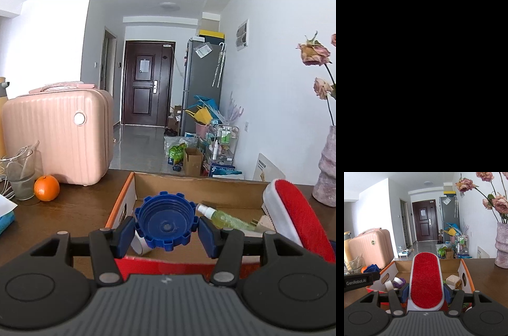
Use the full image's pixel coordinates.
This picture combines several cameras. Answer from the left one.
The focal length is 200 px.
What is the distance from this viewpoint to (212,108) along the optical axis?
2.42m

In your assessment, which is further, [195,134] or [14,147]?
[195,134]

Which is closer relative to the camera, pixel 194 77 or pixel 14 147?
pixel 14 147

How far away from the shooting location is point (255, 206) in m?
0.44

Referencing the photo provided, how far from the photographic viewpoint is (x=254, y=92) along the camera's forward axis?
159.3 centimetres

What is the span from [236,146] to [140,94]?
3.22 metres

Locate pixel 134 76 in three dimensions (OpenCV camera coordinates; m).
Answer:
(-0.800, -2.200, 4.298)

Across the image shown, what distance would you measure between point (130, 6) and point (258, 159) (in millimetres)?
3758

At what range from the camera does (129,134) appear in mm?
4022

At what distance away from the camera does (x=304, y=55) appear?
273 mm

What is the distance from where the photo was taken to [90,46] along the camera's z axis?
232.7 cm

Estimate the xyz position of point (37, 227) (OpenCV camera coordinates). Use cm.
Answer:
(-25.5, 11.6, 31.0)

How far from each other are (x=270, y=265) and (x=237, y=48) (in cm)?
253.8

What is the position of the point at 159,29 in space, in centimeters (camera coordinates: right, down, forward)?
(-18.7, -324.7, 376.8)

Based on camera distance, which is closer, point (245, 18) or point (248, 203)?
point (248, 203)

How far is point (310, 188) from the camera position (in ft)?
1.88

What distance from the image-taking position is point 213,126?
2125 mm

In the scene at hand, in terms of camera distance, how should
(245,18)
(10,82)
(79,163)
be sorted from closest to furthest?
(79,163) → (245,18) → (10,82)

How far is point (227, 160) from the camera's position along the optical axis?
208.3cm

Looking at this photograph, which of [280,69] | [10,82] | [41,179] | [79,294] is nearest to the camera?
[79,294]

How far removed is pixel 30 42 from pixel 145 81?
2.85m

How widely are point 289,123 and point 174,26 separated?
4.08 m

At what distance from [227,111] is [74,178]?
2.33 meters
